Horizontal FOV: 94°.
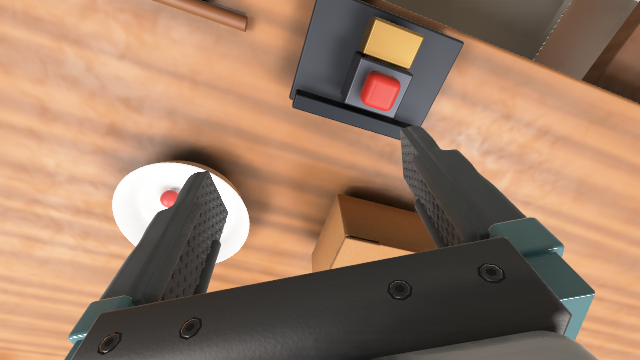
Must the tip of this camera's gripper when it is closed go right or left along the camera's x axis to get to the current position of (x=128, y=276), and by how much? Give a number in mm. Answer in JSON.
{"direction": "left", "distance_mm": 54}

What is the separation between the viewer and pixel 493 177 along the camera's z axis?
1.527 ft

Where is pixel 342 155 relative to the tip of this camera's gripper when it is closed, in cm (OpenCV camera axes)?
(3.8, -3.2, 27.9)

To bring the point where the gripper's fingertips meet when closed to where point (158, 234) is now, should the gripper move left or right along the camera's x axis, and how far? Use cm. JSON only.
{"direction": "left", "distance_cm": 5.3}

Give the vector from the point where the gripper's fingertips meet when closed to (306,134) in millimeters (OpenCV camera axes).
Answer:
(-13, -59, 259)

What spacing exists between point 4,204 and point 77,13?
321 millimetres

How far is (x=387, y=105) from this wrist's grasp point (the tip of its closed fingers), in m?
0.181

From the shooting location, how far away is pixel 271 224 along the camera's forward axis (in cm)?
49.1

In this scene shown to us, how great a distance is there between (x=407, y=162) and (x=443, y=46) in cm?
25.8

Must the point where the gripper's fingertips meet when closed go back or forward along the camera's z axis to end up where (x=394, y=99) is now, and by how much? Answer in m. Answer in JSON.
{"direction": "forward", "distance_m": 0.148}

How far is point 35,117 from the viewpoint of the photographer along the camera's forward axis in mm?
382

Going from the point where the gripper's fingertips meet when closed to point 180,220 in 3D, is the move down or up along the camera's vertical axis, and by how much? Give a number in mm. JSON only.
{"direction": "down", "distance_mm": 19}

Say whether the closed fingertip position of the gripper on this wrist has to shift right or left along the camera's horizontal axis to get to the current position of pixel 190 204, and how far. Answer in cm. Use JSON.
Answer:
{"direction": "left", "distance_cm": 4.8}

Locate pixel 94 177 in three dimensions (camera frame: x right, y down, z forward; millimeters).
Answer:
(-323, -4, 430)

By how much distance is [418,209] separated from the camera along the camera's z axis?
128 mm

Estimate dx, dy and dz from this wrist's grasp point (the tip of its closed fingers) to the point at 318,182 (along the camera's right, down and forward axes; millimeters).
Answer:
(4, 7, 300)

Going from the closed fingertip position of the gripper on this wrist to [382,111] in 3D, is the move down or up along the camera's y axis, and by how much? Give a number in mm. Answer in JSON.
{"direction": "up", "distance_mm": 71}

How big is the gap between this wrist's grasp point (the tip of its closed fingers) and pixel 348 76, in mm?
209

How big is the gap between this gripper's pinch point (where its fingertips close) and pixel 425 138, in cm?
5.9

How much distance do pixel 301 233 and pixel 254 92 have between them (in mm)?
241
